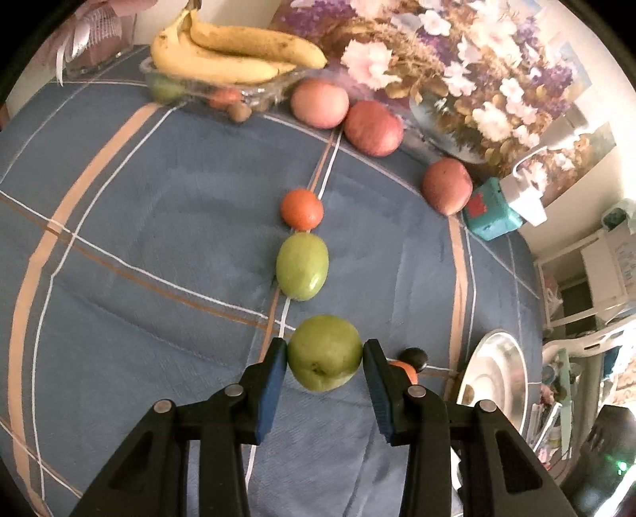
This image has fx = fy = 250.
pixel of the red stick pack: No red stick pack in this image.
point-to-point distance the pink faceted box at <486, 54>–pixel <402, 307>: Can't see any pink faceted box.
green mango (x, y): <324, 354>
the teal box camera depth: 30.9 centimetres.
pixel <132, 203> distance to camera: 15.4 centimetres.
the small orange at <300, 209> depth estimate: 19.2 centimetres.
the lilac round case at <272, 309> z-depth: Not found.
